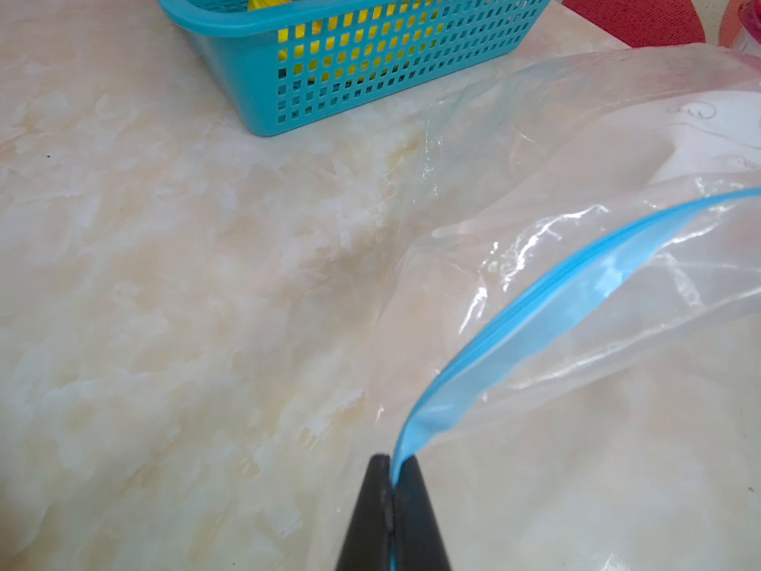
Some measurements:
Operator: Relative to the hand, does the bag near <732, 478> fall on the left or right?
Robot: Right.
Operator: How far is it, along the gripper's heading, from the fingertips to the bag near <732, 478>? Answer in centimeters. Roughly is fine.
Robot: ~8 centimeters.
